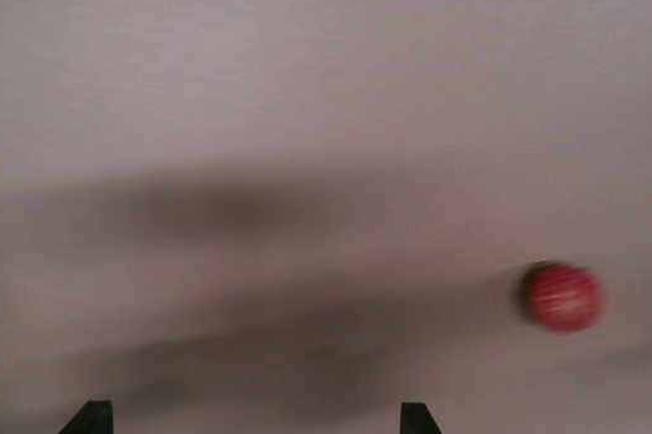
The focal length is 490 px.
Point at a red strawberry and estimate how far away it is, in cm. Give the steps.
Location: (562, 295)
Edges: (562, 264), (562, 333)
Size in the image = 333 − 264 = 69 px
Physical size ≈ 3.1 cm
Distance = focal length × physical size ÷ size in the image = 490 × 3.1 ÷ 69 = 22.0 cm
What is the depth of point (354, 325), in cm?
21.5
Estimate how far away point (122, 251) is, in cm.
19.4
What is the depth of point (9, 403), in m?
0.200
